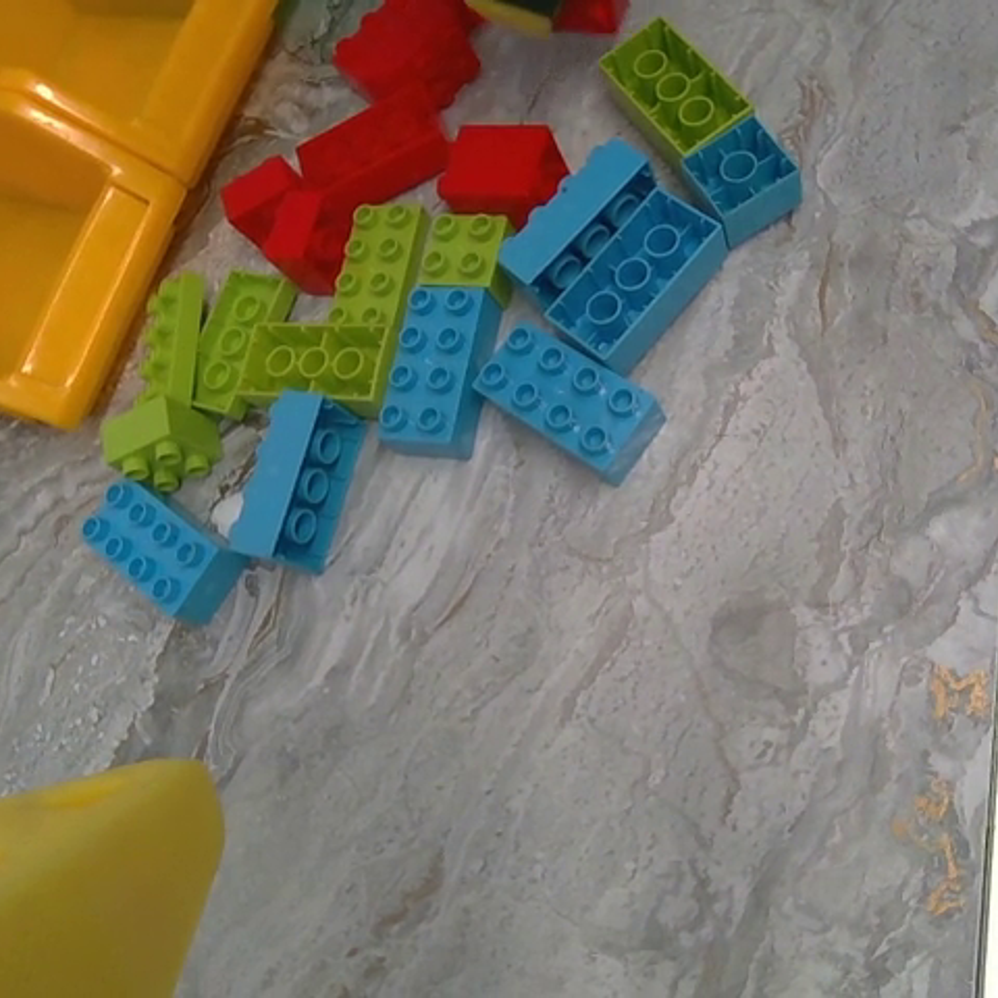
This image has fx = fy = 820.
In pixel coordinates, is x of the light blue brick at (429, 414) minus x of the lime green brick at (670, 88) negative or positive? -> Negative
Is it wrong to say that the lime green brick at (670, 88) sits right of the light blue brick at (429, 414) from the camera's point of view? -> No
